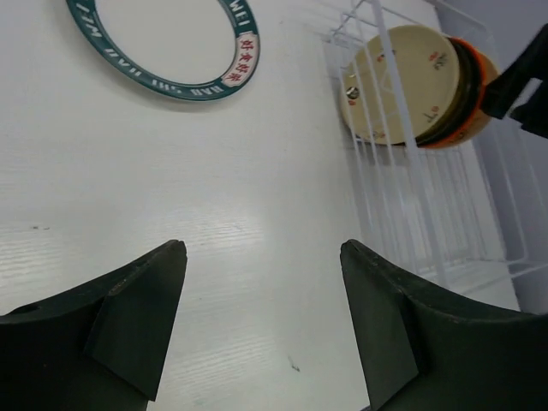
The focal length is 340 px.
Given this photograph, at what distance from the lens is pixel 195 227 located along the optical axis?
322 millimetres

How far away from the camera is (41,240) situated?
253 mm

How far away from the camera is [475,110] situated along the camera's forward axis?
0.418m

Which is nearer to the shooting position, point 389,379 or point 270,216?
point 389,379

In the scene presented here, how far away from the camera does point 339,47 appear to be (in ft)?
1.682

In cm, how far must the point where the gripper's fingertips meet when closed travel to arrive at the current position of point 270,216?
22.2

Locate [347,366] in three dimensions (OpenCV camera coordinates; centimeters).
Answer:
(8.1, 17.8, 38.1)

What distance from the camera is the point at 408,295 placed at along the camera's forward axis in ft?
0.278

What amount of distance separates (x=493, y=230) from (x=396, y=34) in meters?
0.435

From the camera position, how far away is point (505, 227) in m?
0.688

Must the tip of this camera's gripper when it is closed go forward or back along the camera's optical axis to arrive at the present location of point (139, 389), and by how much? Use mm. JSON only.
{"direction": "back", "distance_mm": 47}

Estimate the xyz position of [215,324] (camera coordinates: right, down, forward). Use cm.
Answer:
(-5.7, 10.6, 31.1)

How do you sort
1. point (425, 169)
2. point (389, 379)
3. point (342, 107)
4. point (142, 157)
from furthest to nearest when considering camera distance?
point (425, 169) → point (342, 107) → point (142, 157) → point (389, 379)

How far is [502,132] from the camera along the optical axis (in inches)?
27.27

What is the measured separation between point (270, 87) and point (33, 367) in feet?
1.312

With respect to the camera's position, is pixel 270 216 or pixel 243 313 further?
pixel 270 216

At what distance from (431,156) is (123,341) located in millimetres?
595

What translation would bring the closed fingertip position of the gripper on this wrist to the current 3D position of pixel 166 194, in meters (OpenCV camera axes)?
(-0.097, -0.031, 0.164)

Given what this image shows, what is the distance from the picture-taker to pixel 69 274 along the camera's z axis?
0.845 feet

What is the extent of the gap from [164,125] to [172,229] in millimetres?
104

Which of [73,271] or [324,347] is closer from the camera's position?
[73,271]

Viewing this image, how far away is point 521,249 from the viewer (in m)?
0.669

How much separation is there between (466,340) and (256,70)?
408 millimetres

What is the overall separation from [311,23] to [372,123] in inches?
7.20

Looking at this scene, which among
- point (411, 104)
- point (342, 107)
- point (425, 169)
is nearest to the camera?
point (411, 104)

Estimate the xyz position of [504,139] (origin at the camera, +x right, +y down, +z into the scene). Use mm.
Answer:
(474, -148, 689)

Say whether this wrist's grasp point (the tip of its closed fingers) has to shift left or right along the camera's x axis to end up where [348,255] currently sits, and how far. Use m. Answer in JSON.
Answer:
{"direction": "right", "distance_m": 0.036}
